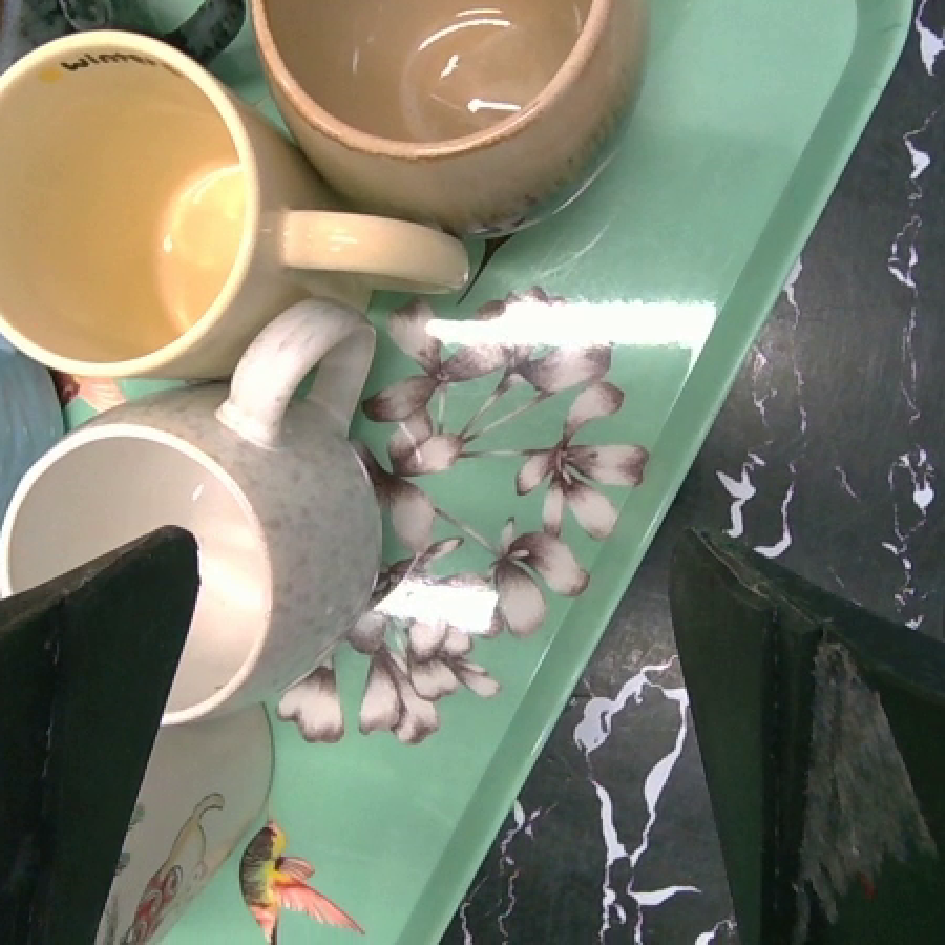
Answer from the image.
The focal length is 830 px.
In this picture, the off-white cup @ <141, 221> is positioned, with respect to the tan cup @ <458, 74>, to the left.
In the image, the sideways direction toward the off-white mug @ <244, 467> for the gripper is left.
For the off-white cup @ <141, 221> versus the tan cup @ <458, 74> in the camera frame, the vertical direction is down.
